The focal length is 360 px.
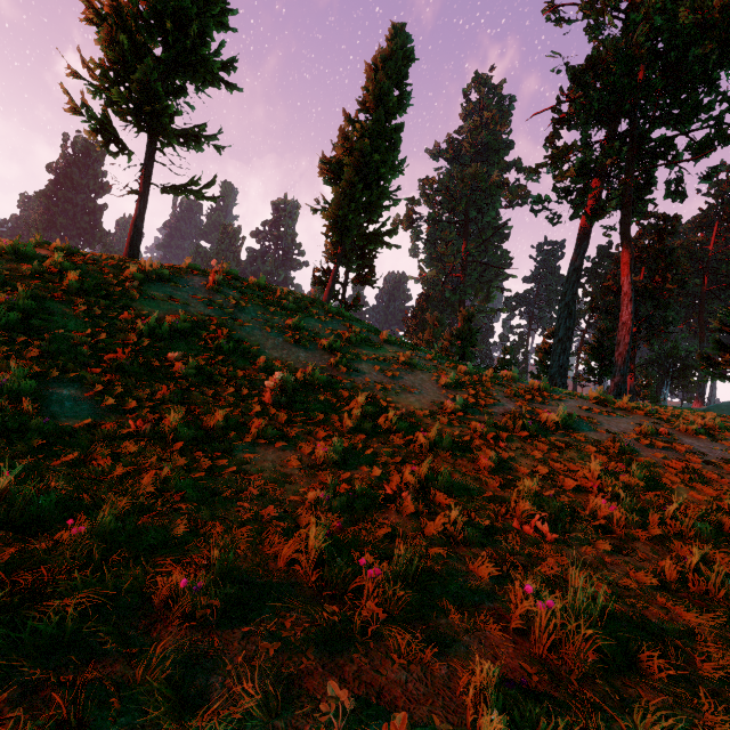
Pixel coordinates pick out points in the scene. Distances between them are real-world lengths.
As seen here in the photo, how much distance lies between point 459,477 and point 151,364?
20.2 feet

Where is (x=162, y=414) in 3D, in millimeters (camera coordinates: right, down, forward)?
(-3103, 760, 5594)

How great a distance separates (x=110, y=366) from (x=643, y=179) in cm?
3175

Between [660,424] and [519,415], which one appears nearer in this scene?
[519,415]

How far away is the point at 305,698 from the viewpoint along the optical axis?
5.16 feet

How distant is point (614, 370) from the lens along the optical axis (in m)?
21.2

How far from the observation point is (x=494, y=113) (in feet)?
193

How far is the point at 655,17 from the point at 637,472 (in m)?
27.3

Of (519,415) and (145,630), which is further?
(519,415)

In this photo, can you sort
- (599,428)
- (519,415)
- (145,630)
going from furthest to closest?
(599,428) > (519,415) > (145,630)

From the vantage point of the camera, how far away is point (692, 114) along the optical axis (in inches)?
856

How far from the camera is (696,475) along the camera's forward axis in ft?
20.1

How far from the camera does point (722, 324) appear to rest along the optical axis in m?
15.5

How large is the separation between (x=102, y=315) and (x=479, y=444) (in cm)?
851

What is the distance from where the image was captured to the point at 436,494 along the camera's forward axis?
4688 millimetres

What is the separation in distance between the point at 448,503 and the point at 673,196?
29.3 metres

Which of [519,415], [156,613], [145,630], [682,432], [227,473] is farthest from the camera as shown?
[682,432]

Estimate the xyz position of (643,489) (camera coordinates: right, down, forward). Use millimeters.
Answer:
(4193, 1878, 5488)

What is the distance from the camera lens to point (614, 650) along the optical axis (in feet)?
7.34

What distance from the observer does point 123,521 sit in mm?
2824

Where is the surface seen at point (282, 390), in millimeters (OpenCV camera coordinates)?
(-1778, 552, 7848)

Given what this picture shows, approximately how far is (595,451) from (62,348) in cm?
1026

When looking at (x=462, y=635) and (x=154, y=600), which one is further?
(x=462, y=635)
